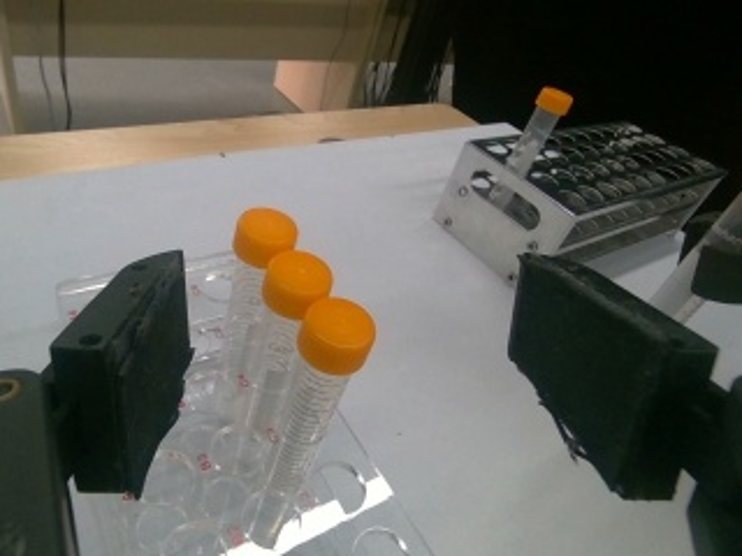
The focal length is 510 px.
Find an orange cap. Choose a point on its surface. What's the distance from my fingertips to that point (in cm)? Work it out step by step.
Where the fingertips would meet: pixel (343, 286), depth ≈ 11.2 cm
Orange cap: pixel (335, 341), depth ≈ 13.5 cm
Ahead = object depth - fingertip depth = 13.5 - 11.2 = 2.3 cm
Right of the fingertips ≈ 0.0 cm
Down from the fingertips ≈ 1.5 cm
Total distance = √(ahead² + right² + down²) = √(2.3² + 0.0² + 1.5²) = 2.7 cm
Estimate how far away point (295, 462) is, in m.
0.164
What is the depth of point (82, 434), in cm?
7.0
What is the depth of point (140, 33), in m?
1.415
